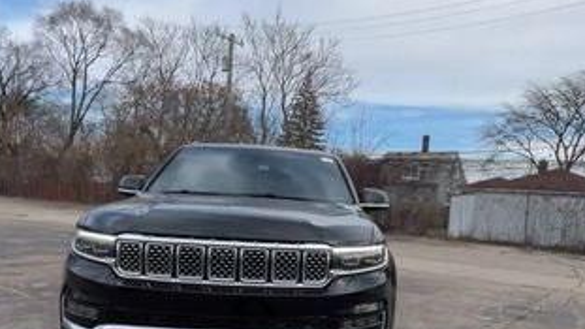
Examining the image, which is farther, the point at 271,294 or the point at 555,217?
the point at 555,217

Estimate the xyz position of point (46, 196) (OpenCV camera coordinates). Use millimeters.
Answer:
(-13319, 1780, 39216)

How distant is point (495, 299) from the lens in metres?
9.71

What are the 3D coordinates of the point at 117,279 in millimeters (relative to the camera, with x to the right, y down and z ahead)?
(-883, 582, 3608)

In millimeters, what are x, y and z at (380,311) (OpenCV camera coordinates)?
(479, 794, 3807)

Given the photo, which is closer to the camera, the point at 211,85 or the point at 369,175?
the point at 369,175

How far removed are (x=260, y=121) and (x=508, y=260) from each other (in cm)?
1998

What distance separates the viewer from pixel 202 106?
35331 mm

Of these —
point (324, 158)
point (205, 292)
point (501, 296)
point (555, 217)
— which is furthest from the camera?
point (555, 217)

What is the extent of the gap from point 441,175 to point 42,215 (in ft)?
66.1

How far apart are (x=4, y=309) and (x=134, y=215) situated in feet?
13.0

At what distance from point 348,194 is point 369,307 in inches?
70.2

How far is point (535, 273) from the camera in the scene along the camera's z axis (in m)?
14.4

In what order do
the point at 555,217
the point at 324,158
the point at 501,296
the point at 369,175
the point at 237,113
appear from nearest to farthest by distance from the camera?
the point at 324,158 < the point at 501,296 < the point at 555,217 < the point at 369,175 < the point at 237,113

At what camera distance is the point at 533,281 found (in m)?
12.7

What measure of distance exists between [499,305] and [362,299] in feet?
19.9

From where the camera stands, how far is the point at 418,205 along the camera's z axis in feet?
82.6

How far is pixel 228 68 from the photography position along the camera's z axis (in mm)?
34224

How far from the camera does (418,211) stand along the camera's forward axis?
25113 mm

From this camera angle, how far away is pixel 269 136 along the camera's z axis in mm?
35500

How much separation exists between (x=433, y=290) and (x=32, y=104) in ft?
172

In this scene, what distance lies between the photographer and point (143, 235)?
3653mm
